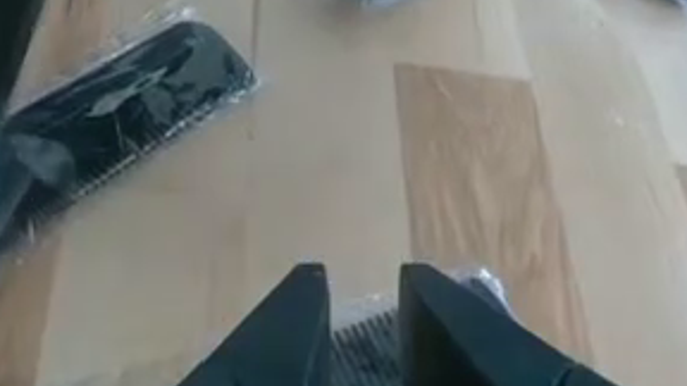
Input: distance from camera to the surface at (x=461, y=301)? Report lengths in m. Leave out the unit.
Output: 0.093
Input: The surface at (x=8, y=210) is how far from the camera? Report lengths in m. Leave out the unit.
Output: 0.180
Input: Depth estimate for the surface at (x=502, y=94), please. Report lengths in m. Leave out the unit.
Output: 0.244
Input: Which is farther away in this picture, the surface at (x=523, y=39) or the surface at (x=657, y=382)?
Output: surface at (x=523, y=39)
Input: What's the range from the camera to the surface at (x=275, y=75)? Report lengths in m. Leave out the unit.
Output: 0.224
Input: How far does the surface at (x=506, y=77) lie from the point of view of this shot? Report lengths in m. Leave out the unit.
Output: 0.248
